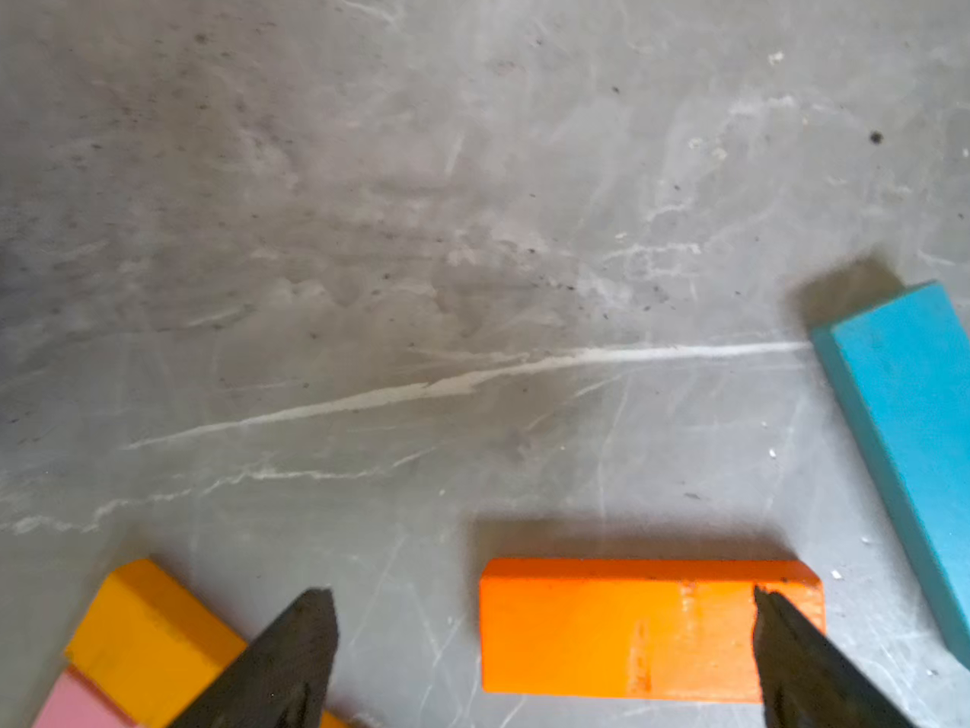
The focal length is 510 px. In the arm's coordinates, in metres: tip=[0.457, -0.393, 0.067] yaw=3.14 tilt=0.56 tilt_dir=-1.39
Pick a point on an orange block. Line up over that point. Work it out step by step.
Orange block: pixel (598, 629)
Where the gripper would land: (555, 530)
Offset right in the picture: about 0.012 m
Offset up in the picture: about -0.021 m
Picture right, in the arm's axes = (cos(yaw), sin(yaw)) = (cos(3.14), sin(3.14)) = (-1.000, 0.002)
Picture up, in the arm's axes = (-sin(yaw), cos(yaw)) = (-0.002, -1.000)
Move = offset right * picture right + offset up * picture up = 0.012 * (-1.000, 0.002) + (-0.021) * (-0.002, -1.000) = (-0.012, 0.021) m
New position = tip + move = (0.457, -0.393) + (-0.012, 0.021) = (0.445, -0.372) m
Length of the move = sqrt((-0.012)^2 + 0.021^2) = 0.024 m
Already lined up (within 0.02 m)? 0.024 >= 0.02, so no
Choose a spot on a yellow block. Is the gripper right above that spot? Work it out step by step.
Yellow block: pixel (151, 645)
Where the gripper would land: (555, 530)
Offset right in the picture: about -0.119 m
Offset up in the picture: about -0.031 m
Picture right, in the arm's axes = (cos(yaw), sin(yaw)) = (cos(3.14), sin(3.14)) = (-1.000, 0.002)
Picture up, in the arm's axes = (-sin(yaw), cos(yaw)) = (-0.002, -1.000)
Move = offset right * picture right + offset up * picture up = -0.119 * (-1.000, 0.002) + (-0.031) * (-0.002, -1.000) = (0.119, 0.031) m
New position = tip + move = (0.457, -0.393) + (0.119, 0.031) = (0.576, -0.362) m
Length of the move = sqrt(0.119^2 + 0.031^2) = 0.123 m
Lined up (within 0.02 m)? 0.123 >= 0.02, so no
